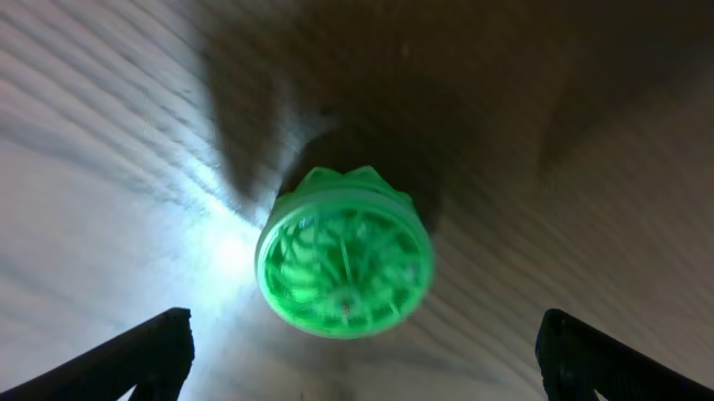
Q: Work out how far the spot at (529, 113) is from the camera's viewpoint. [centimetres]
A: 11.0 centimetres
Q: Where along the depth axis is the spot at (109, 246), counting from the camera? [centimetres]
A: 12.4 centimetres
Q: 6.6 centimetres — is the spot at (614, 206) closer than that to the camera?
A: No
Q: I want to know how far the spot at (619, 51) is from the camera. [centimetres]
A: 10.3 centimetres
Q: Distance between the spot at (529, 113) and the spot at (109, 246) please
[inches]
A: 5.7 inches
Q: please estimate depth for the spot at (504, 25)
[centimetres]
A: 9.8 centimetres
